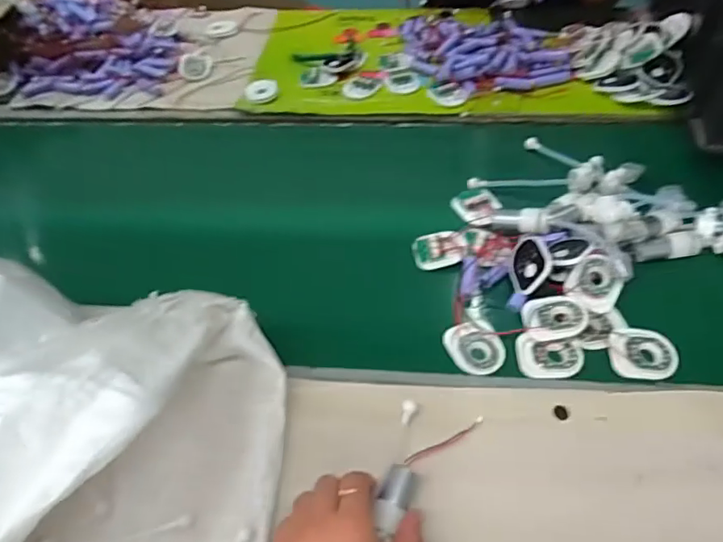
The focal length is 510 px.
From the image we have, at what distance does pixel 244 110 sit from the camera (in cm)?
78.3

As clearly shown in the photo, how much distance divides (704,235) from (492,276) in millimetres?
239

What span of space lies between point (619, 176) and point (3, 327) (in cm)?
61.7

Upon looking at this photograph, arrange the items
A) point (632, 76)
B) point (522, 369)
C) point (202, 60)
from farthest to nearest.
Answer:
point (202, 60)
point (632, 76)
point (522, 369)

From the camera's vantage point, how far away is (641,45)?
76.8 cm

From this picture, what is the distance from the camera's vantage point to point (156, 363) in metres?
0.346

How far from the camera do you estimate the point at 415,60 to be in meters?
0.832

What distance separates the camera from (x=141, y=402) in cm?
31.2

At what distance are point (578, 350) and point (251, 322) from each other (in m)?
0.310

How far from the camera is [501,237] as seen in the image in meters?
0.591

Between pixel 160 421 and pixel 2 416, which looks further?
pixel 160 421

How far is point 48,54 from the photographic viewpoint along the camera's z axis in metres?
0.874

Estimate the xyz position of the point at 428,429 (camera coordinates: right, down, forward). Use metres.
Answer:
(0.058, 0.136, 0.442)

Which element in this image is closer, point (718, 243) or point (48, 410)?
point (48, 410)

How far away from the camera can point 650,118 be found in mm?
697

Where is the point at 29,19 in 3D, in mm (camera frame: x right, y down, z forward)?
(-549, -415, 851)

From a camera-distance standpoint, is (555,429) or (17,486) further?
(555,429)

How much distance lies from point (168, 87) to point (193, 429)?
0.613 meters

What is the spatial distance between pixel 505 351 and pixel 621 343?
10.8cm

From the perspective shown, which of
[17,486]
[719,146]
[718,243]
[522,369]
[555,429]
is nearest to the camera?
[17,486]

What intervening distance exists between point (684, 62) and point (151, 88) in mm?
828

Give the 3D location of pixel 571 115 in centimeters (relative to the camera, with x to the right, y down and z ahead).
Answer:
(29.6, -21.8, 72.4)

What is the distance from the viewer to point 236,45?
3.062 feet
